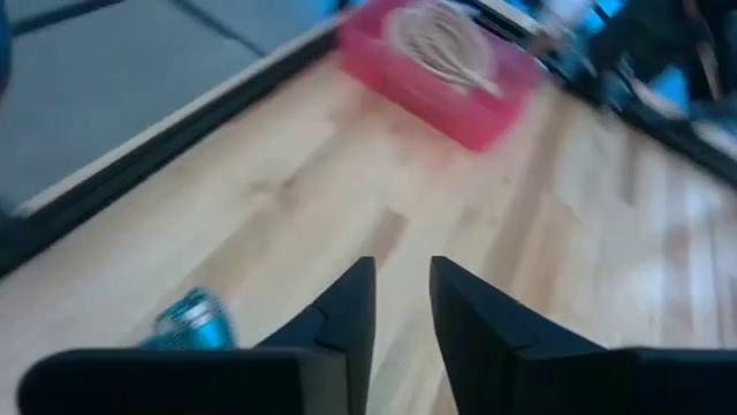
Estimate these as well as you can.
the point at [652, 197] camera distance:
575 millimetres
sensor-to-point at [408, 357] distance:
331 millimetres
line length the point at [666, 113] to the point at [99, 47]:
1904 millimetres
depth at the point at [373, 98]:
506 millimetres
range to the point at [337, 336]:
62 millimetres
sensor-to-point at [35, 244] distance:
286 millimetres
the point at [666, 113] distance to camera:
674 millimetres
